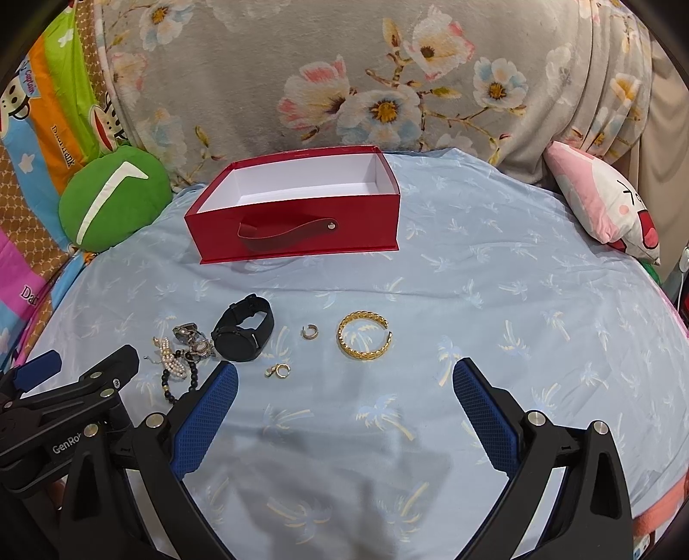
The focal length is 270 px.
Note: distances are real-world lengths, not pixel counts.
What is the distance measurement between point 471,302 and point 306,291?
21.0 cm

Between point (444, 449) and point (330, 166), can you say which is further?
point (330, 166)

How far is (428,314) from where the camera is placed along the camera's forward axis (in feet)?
0.987

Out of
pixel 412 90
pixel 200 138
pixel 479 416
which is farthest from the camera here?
pixel 200 138

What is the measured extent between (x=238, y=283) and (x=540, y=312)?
422 mm

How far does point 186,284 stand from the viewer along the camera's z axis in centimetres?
36.3

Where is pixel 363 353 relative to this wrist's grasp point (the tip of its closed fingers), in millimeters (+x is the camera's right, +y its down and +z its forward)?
(16, 27, 131)

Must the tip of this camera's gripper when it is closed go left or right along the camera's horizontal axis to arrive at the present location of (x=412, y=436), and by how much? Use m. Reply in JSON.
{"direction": "right", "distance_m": 0.055}

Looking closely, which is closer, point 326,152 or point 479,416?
point 479,416

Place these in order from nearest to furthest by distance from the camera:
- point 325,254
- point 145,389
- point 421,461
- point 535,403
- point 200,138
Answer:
point 421,461, point 535,403, point 145,389, point 325,254, point 200,138

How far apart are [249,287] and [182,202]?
453 millimetres

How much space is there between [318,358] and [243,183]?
0.469 metres

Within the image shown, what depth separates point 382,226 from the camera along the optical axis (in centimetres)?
37.3

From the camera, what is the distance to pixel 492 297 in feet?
1.034

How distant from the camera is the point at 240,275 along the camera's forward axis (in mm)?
374

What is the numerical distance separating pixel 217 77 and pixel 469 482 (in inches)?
32.32

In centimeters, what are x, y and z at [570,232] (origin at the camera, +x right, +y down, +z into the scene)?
(52.0, -13.3, 44.7)

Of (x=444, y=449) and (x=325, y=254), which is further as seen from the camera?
(x=325, y=254)

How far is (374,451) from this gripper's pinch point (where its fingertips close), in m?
0.119

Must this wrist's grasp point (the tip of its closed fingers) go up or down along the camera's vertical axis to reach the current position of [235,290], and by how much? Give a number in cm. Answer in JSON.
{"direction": "up", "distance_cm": 3.6}

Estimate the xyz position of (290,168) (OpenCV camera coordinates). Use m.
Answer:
(-0.121, -0.263, 0.531)

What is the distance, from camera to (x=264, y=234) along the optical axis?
1.216 feet

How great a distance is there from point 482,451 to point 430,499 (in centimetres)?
6.2

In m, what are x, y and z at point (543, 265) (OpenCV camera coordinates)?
(0.335, -0.041, 0.363)

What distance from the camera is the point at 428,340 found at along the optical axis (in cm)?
27.4

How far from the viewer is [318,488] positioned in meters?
0.169

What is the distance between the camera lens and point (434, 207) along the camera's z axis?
50.7cm
